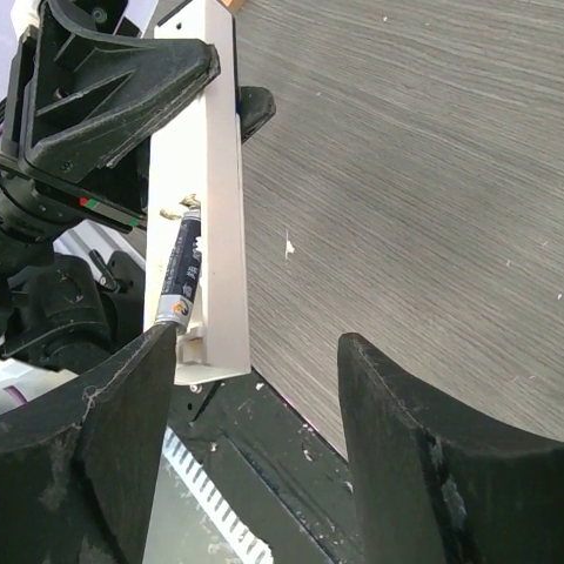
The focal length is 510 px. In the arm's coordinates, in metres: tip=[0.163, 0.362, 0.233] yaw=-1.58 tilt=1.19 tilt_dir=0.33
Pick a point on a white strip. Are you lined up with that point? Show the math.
White strip: pixel (239, 539)
Spot straight below the gripper: (478, 362)
Error right in the image: about -0.196 m
Error up in the image: about -0.140 m
Image right, in the arm's axes = (cos(yaw), sin(yaw)) = (cos(-1.58), sin(-1.58)) = (-0.009, -1.000)
Image up, in the arm's axes = (-sin(yaw), cos(yaw)) = (1.000, -0.009)
Move = error right * image right + error up * image up = -0.196 * (-0.009, -1.000) + (-0.140) * (1.000, -0.009) = (-0.138, 0.197) m
New position = tip + move = (0.163, 0.362) + (-0.138, 0.197) = (0.025, 0.559) m
Length of the move = sqrt((-0.138)^2 + 0.197^2) = 0.241 m
Lined up (within 0.02 m)? 0.241 >= 0.02, so no
